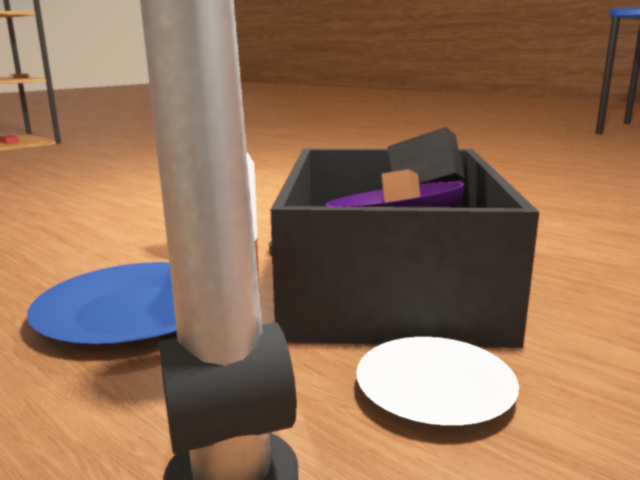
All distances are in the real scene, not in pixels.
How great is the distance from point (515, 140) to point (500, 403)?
175.5cm

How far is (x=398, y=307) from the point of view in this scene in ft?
2.241

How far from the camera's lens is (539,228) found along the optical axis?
1.130 metres

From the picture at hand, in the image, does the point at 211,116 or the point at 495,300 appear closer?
the point at 211,116

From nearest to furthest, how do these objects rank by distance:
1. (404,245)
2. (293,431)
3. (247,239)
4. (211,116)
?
(211,116) < (247,239) < (293,431) < (404,245)

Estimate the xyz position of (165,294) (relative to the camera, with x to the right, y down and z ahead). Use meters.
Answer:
(-0.225, 0.079, 0.837)

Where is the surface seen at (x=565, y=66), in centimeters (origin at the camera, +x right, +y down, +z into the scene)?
(154.6, -109.3, 361.9)

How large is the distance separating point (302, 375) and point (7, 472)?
292mm

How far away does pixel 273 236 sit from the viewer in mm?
664

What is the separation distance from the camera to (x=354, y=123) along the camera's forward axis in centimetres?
263.1

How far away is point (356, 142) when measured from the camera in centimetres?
212.8

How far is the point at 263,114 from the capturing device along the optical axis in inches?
118.06

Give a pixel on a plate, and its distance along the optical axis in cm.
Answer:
(437, 381), 61.6 cm

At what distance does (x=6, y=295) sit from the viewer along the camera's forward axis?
2.785 feet

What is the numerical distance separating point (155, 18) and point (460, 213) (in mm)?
396

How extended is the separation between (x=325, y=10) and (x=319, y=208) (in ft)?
14.774

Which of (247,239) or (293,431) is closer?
(247,239)

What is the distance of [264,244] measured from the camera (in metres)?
1.054
